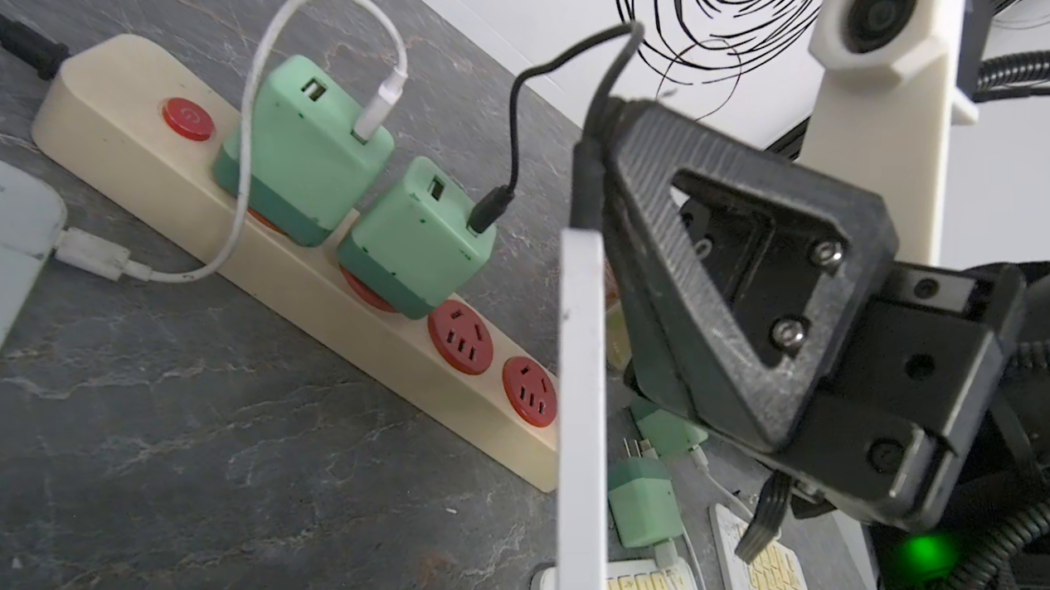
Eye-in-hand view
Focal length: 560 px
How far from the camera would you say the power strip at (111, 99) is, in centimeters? 17.8 centimeters
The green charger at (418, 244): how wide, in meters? 0.049 meters
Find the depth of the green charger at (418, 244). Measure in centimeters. 20.1 centimeters
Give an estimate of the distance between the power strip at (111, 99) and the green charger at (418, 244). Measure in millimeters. 102 millimeters
